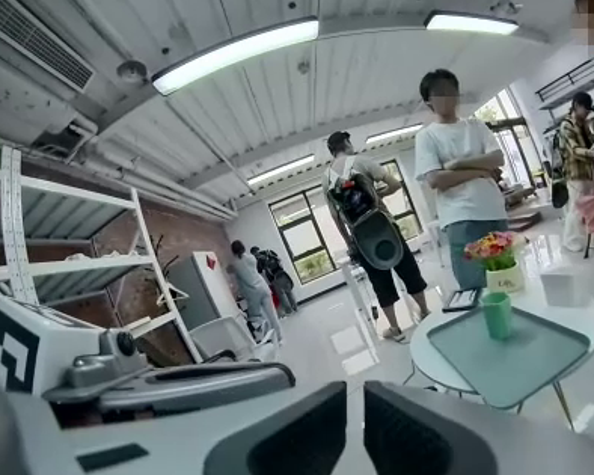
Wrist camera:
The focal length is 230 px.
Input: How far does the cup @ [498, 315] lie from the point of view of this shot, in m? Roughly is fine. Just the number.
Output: 0.33
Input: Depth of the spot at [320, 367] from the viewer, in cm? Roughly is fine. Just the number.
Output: 190
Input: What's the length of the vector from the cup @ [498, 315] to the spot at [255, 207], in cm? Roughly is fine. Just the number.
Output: 468
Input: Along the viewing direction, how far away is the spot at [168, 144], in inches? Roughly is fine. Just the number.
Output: 106
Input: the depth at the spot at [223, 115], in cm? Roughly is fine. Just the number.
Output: 263
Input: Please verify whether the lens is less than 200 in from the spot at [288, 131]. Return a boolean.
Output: true
